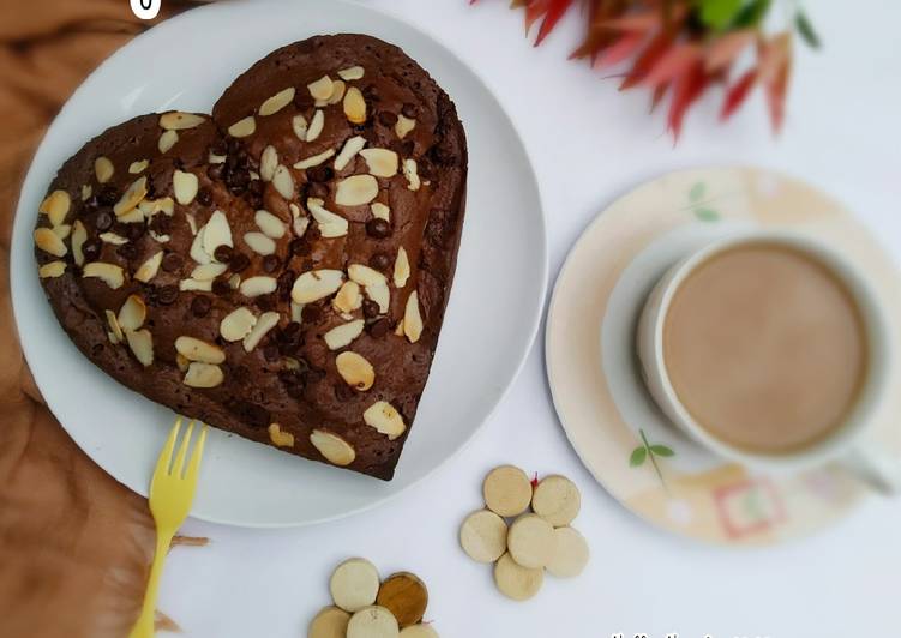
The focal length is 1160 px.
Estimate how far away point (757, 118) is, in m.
0.499
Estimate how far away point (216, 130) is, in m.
0.453
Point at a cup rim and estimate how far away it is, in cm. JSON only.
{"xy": [874, 351], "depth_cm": 45.2}
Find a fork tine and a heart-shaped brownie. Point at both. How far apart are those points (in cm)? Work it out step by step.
Fork tine: at (196, 456), depth ≈ 46.4 cm
Heart-shaped brownie: at (272, 251), depth ≈ 44.1 cm
Offset across the image ≈ 8.7 cm
Depth offset = 46.4 - 44.1 = 2.3 cm
Total distance = √(offset across the image² + depth offset²) = √(8.7² + 2.3²) = 9.0 cm
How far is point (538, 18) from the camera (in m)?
0.495
